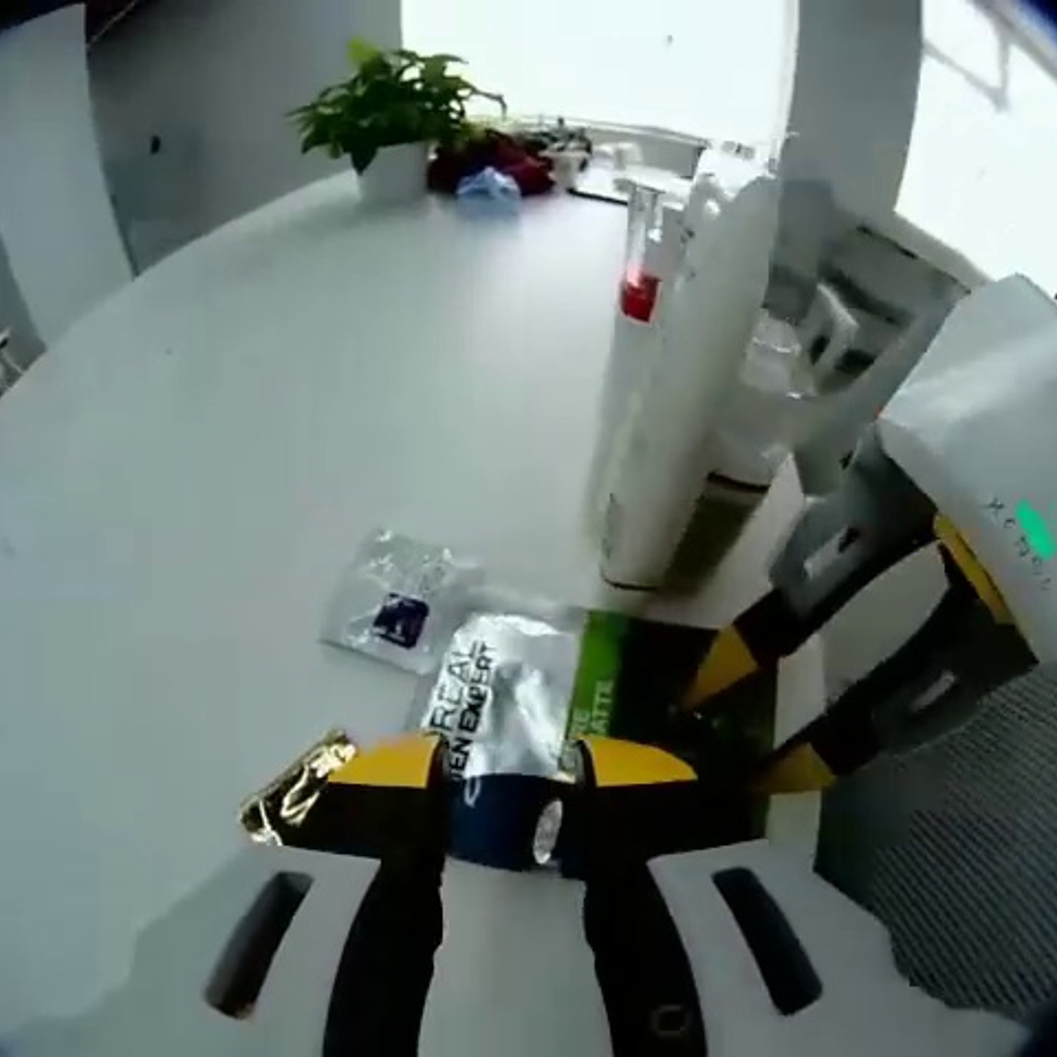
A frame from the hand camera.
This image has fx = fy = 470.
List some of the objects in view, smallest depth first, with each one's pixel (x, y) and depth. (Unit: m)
- white bottle: [663, 459], 0.123 m
- gold foil packet: [269, 815], 0.153 m
- small silver packet: [399, 600], 0.213 m
- blue cloth: [489, 188], 0.580 m

